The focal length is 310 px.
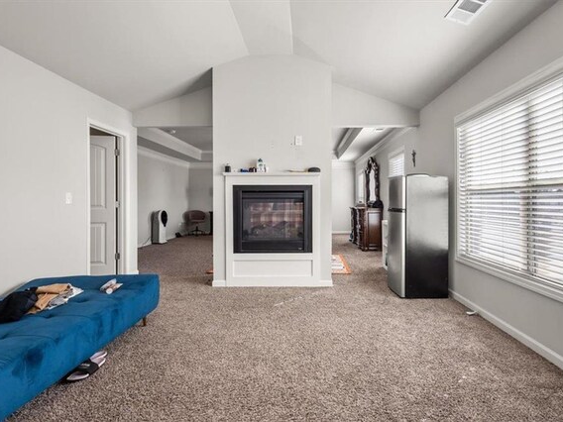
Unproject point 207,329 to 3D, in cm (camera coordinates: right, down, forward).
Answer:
(-62, 99, 260)

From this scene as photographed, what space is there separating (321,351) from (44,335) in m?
1.65

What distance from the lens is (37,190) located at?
112 inches

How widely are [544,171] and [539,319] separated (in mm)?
1041

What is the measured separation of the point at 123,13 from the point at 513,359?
403 cm

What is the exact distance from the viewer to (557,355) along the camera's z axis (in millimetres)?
1957

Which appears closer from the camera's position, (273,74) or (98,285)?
(98,285)

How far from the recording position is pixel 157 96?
428 centimetres

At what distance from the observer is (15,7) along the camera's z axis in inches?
88.5

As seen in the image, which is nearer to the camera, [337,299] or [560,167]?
[560,167]

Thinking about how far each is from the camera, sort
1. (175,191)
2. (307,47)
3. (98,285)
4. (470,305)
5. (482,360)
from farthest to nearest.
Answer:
(175,191) → (307,47) → (470,305) → (98,285) → (482,360)

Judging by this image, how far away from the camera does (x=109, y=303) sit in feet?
7.04

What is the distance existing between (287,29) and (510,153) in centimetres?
249

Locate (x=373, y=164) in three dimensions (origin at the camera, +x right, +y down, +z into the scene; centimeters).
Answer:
(221, -111, 732)

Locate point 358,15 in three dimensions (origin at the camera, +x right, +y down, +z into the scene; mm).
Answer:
(687, -1747, 2724)

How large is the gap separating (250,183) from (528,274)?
2899 millimetres

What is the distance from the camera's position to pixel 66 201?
10.6ft

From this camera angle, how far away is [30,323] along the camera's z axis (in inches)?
70.0

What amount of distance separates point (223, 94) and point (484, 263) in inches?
137

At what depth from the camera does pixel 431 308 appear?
10.1 ft

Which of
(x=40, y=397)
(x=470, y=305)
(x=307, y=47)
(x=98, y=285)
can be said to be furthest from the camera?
(x=307, y=47)

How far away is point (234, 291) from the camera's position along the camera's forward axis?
145 inches

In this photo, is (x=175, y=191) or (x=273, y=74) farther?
(x=175, y=191)
